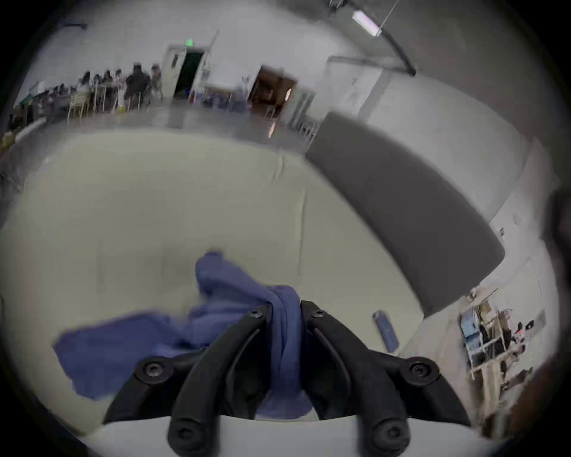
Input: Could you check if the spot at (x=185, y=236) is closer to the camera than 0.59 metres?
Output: yes
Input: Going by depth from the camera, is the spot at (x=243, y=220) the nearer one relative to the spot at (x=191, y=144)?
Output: yes
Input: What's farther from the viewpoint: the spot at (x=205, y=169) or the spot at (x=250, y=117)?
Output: the spot at (x=250, y=117)
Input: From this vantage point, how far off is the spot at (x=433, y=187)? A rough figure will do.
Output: around 0.57 metres
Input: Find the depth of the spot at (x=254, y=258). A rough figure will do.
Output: around 0.45 metres
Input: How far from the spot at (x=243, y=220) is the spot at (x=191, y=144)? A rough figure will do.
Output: around 0.67 metres
